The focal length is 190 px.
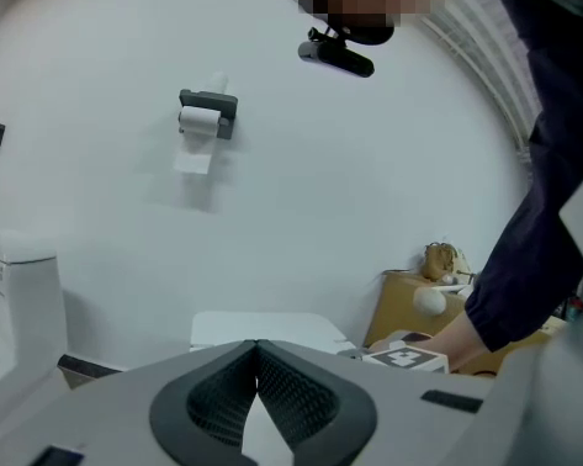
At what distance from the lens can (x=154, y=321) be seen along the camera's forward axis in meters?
0.483

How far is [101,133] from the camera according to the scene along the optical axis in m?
0.386

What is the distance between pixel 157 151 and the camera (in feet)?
1.523

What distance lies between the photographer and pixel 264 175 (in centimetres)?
58.7

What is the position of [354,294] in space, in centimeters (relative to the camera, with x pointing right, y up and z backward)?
(26.6, -24.6, -74.6)

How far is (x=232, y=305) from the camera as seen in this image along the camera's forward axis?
0.578 m

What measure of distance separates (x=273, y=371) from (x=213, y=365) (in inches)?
1.26

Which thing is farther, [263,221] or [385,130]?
[385,130]

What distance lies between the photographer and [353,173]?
697mm

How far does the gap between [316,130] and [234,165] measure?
317mm

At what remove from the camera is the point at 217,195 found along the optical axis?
0.541 m

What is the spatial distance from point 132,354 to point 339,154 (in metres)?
1.088

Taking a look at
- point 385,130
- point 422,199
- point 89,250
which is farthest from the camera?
point 422,199

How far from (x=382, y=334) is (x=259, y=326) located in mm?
582

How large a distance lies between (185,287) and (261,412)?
453 millimetres

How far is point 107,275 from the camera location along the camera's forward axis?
422 millimetres

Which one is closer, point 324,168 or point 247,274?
point 247,274

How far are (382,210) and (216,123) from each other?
26.77 inches

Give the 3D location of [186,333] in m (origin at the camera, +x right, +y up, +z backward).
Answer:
(-0.357, -0.351, -0.524)

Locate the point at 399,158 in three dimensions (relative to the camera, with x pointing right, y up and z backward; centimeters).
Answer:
(48.6, 33.2, -78.1)

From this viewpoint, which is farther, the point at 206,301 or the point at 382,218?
the point at 382,218

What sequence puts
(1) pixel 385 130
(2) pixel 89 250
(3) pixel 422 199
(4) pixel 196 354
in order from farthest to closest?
(3) pixel 422 199 → (1) pixel 385 130 → (2) pixel 89 250 → (4) pixel 196 354

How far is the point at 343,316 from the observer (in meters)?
0.738
